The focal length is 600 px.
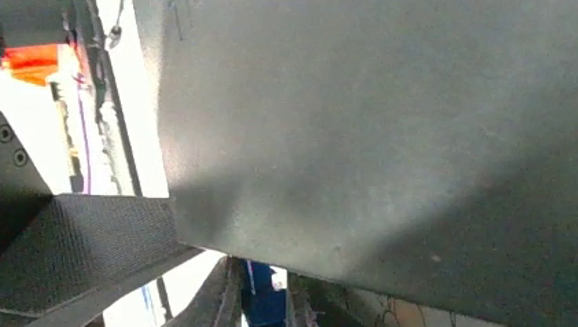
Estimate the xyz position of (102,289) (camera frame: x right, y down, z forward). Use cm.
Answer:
(-5.2, 3.5, 16.3)

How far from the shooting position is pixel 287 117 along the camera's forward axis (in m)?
0.090

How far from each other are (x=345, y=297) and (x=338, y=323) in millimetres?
33

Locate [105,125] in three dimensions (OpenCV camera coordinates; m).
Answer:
(-0.157, -0.032, 0.504)

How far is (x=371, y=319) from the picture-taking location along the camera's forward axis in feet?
0.393

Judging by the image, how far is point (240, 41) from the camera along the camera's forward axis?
0.100 m

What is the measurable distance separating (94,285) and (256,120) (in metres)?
0.091

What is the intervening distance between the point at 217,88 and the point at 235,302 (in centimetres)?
4.0

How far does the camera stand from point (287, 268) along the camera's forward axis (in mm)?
100

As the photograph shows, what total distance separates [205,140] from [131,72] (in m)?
0.229

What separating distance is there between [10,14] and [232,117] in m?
0.437

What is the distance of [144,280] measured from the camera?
6.55 inches

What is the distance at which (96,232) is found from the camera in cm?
18.5

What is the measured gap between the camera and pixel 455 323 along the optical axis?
0.307 feet

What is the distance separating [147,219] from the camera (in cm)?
18.3

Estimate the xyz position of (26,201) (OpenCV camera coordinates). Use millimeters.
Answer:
(-90, 13, 199)

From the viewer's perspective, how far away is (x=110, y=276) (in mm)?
165

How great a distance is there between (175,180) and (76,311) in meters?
0.052
